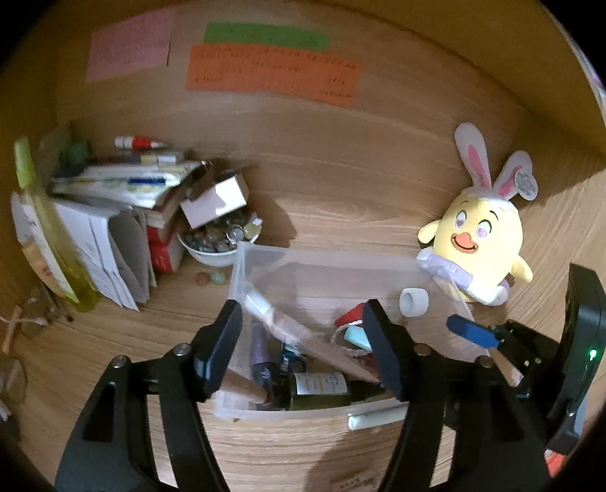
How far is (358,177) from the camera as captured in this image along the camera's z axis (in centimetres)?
31.8

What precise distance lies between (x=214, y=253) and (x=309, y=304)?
0.128 meters

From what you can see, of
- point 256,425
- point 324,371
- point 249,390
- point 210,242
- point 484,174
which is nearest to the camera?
point 249,390

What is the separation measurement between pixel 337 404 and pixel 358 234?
0.279 metres

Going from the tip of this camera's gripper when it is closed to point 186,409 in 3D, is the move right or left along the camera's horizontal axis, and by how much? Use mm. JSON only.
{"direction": "left", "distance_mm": 31}

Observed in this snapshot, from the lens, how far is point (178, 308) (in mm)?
238

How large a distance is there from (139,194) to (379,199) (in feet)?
1.047

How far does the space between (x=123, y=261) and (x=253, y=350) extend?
153 mm

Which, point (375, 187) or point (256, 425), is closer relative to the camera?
point (256, 425)

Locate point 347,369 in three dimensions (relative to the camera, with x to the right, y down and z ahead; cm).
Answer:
(4.1, 11.5, 19.1)

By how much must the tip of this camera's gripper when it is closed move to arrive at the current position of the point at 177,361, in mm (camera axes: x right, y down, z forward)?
(-44, 6, -65)

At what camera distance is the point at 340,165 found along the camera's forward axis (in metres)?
0.304

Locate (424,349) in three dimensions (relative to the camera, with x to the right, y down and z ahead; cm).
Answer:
(4.5, 3.9, 7.3)

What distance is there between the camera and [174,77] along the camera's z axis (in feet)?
0.646

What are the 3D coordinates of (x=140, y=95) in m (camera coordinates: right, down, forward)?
(-0.211, -0.193, 0.199)

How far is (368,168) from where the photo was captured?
0.310 m

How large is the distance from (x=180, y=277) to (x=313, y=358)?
0.634 ft

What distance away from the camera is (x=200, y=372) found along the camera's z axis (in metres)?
0.066

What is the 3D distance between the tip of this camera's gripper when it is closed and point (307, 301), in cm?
15.6

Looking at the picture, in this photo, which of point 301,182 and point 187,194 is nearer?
point 187,194

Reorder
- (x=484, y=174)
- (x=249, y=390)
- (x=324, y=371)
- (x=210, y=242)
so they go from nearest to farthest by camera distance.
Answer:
(x=249, y=390)
(x=324, y=371)
(x=210, y=242)
(x=484, y=174)

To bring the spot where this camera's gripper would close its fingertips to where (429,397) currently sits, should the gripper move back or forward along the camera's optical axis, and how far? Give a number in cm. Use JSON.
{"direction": "back", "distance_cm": 8.1}

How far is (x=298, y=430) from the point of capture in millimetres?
164

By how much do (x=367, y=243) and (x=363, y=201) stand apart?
8.6 centimetres

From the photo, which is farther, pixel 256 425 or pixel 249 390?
pixel 256 425

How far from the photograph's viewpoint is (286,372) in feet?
0.648

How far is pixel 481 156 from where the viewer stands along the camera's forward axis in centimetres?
25.8
